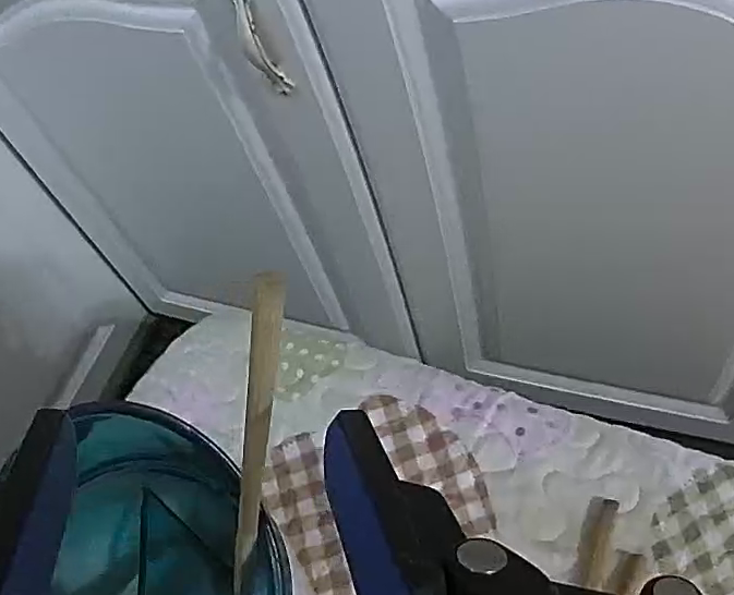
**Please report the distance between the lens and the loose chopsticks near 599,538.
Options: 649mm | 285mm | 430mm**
285mm

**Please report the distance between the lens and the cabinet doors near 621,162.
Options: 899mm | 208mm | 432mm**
432mm

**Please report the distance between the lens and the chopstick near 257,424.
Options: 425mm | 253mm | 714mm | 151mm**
151mm

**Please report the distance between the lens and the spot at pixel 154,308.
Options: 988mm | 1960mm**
988mm

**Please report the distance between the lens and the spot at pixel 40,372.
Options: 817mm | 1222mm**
817mm

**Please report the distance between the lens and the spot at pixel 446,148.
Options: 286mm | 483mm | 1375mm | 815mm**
483mm

